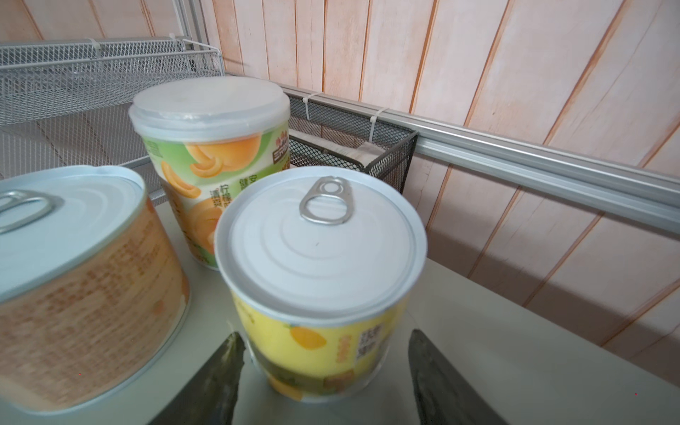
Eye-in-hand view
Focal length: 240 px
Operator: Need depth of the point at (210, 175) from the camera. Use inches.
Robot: The depth is 4 inches.
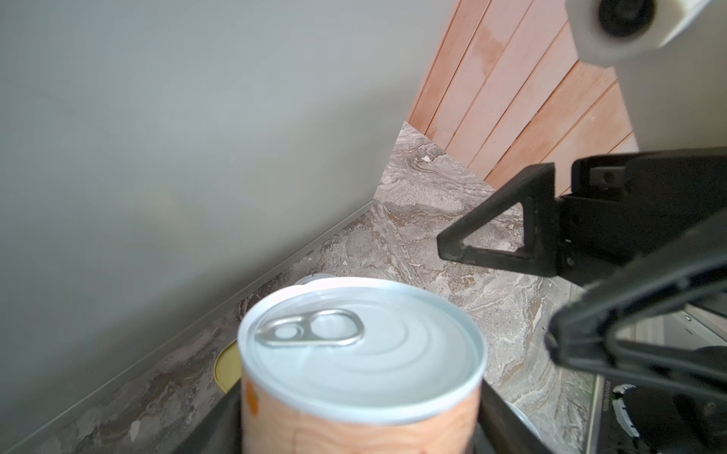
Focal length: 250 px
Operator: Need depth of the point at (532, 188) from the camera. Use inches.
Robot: The depth is 6 inches.
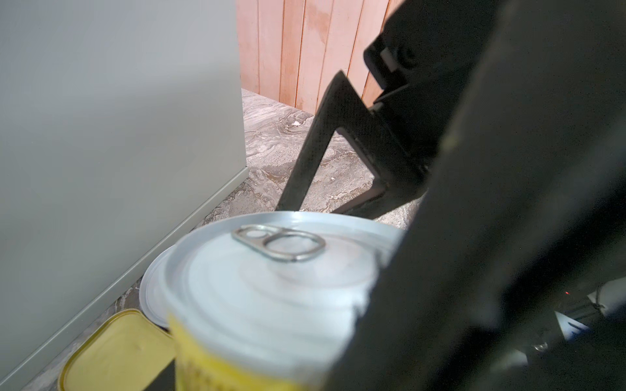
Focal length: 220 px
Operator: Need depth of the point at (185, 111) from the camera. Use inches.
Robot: The depth is 9 inches.
